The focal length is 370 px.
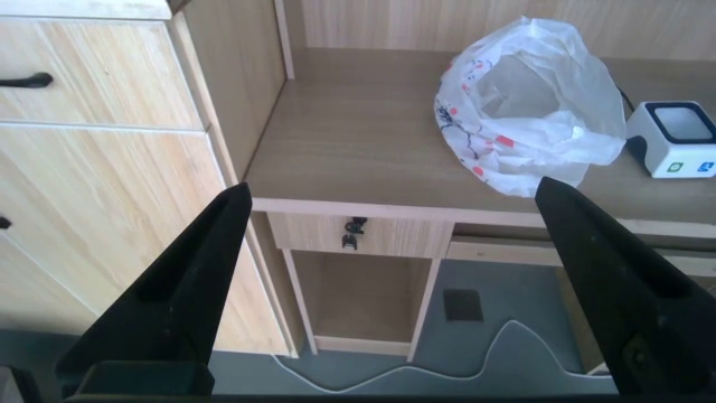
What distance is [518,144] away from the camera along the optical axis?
0.473 metres

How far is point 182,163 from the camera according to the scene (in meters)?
0.474

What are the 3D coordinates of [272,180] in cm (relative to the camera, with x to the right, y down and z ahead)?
(-12.3, -4.4, 53.1)

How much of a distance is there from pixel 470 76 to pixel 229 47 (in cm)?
36.6

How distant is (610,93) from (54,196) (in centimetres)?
82.6

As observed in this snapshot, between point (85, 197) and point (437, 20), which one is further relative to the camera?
point (437, 20)

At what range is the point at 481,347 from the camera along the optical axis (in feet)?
3.370

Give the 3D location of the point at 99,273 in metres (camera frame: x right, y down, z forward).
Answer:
(-0.505, 0.121, 0.713)

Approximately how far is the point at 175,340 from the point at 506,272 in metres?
1.210

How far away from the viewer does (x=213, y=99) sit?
426mm

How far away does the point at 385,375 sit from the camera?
991 millimetres

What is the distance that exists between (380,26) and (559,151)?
17.87 inches

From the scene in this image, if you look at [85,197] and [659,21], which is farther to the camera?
[659,21]

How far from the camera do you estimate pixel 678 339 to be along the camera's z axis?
0.070 m

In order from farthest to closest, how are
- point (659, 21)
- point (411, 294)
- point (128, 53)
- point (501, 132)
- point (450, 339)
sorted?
point (450, 339) → point (411, 294) → point (659, 21) → point (501, 132) → point (128, 53)

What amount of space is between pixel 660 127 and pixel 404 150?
1.205ft

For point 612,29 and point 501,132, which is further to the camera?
point 612,29

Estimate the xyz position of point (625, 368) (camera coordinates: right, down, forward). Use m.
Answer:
(0.062, 0.036, 0.084)

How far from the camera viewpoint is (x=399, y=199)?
1.663 ft

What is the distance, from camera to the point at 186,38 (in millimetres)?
366

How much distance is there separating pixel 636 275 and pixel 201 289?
0.103 meters

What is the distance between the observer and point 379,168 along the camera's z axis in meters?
0.546

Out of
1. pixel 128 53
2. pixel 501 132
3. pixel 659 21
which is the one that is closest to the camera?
pixel 128 53
